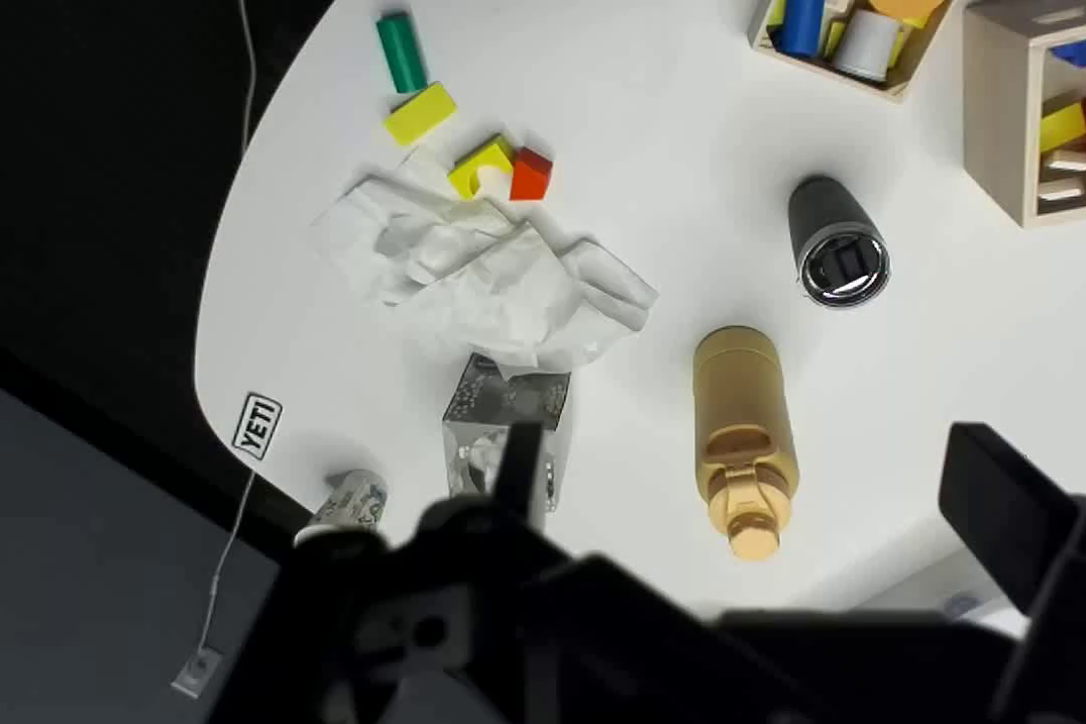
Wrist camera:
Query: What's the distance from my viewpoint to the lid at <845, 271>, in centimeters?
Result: 59.7 centimeters.
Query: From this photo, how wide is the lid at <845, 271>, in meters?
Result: 0.067 meters.
